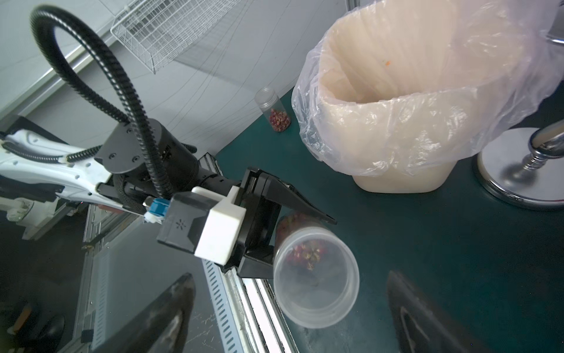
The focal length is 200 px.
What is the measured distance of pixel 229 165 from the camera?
0.683 metres

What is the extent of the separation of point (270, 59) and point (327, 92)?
0.496 meters

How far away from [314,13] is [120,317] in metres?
1.033

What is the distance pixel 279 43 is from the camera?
0.659 m

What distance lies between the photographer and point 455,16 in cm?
28.2

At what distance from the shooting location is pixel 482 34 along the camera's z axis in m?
0.202

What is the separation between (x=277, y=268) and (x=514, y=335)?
381 millimetres

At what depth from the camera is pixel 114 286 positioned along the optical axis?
0.611 meters

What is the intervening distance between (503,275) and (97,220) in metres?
1.255

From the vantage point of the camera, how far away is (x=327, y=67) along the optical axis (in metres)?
0.292

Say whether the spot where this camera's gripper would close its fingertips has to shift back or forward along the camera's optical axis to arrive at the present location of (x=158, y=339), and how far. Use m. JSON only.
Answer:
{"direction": "back", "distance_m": 0.019}

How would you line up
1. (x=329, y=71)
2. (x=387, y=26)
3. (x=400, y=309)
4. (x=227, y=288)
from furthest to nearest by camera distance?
(x=227, y=288), (x=387, y=26), (x=329, y=71), (x=400, y=309)

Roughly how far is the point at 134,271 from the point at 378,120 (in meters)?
0.770

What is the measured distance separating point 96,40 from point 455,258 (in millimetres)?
501

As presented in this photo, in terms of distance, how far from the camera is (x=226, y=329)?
1.388 ft

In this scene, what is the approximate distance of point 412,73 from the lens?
0.376 metres

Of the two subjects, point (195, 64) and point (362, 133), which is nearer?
point (362, 133)

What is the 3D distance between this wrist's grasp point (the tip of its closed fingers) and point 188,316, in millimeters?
52

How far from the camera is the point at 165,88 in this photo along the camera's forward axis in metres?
0.565

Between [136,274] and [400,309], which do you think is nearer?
[400,309]

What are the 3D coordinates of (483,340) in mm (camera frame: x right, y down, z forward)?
(280, 228, 286)

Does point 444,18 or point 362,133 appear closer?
point 362,133

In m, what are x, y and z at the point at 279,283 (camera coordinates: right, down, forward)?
(-0.007, 0.078, 0.147)

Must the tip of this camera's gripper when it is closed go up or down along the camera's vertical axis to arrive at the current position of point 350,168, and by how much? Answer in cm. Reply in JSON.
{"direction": "up", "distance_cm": 5.5}

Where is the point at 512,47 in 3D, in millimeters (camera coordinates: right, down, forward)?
(210, -109, 185)

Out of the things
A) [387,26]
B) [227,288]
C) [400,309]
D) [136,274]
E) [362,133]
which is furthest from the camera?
[136,274]

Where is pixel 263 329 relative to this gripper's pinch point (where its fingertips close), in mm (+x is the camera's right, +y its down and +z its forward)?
(-53, 245, 303)
